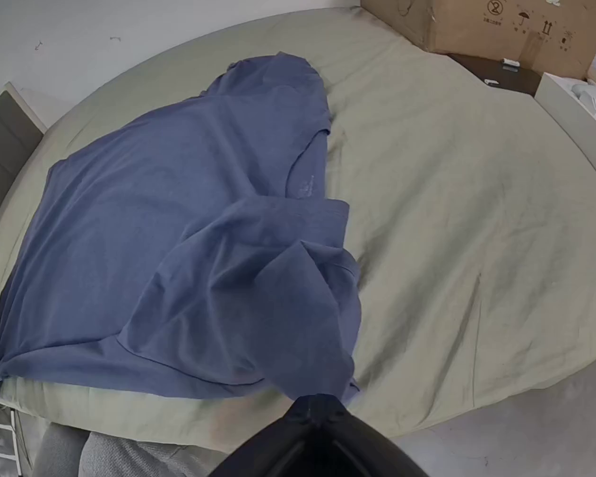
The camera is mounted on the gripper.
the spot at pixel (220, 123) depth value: 34.5 centimeters.
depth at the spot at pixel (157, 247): 25.4 centimeters.
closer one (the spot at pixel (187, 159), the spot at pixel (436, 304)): The spot at pixel (436, 304).
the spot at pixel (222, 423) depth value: 16.2 centimeters.
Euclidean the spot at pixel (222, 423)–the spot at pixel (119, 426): 11.8 centimeters.
